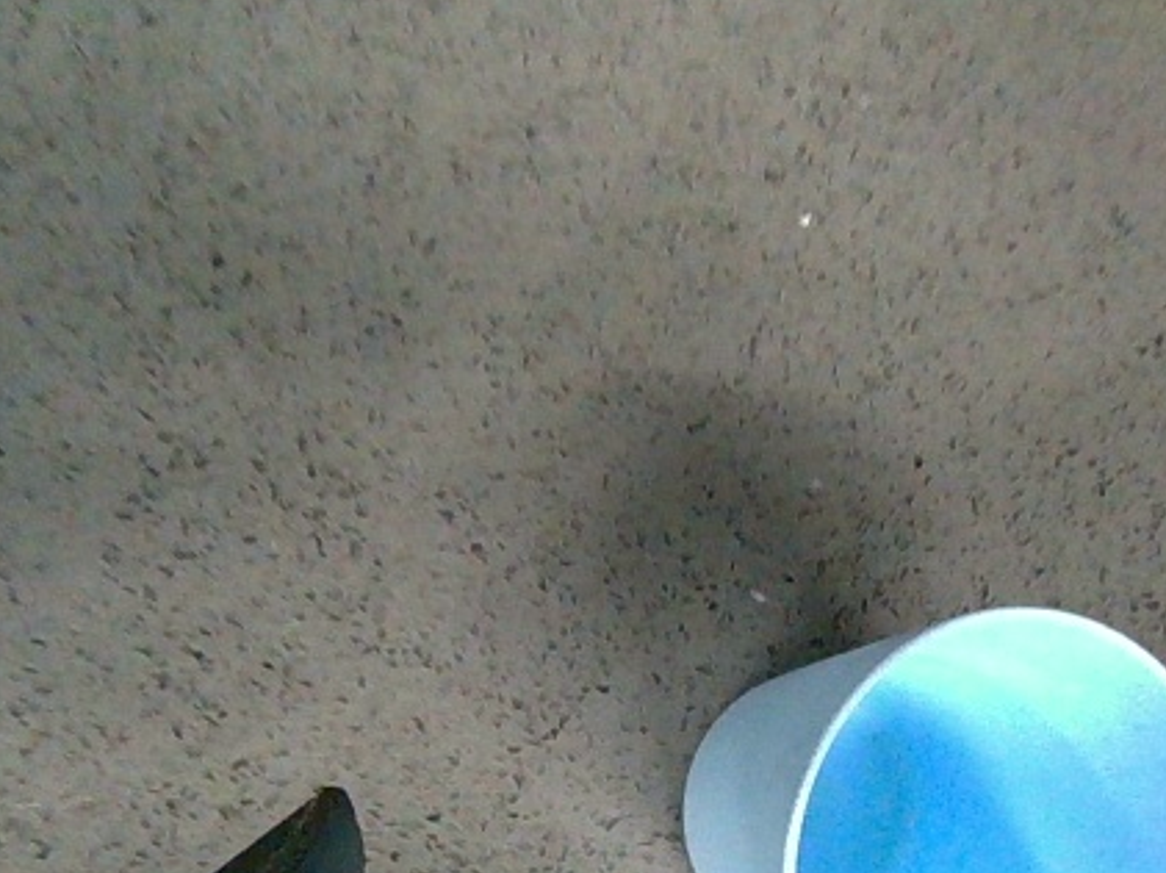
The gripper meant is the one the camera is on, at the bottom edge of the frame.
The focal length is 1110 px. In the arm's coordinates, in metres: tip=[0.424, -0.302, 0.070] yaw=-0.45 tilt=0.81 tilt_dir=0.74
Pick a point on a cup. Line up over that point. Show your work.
Cup: pixel (962, 830)
Where the gripper would land: (494, 836)
Offset right in the picture ≈ 0.086 m
Offset up in the picture ≈ 0.003 m
Picture right, in the arm's axes = (cos(yaw), sin(yaw)) = (cos(-0.45), sin(-0.45)) = (0.900, -0.435)
Picture up, in the arm's axes = (-sin(yaw), cos(yaw)) = (0.435, 0.900)
Move = offset right × picture right + offset up × picture up = 0.086 × (0.900, -0.435) + 0.003 × (0.435, 0.900) = (0.079, -0.035) m
New position = tip + move = (0.424, -0.302) + (0.079, -0.035) = (0.503, -0.337) m
Length of the move = √(0.079² + (-0.035)²) = 0.086 m
Lined up before moving (within 0.02 m)? 0.086 ≥ 0.02, so no
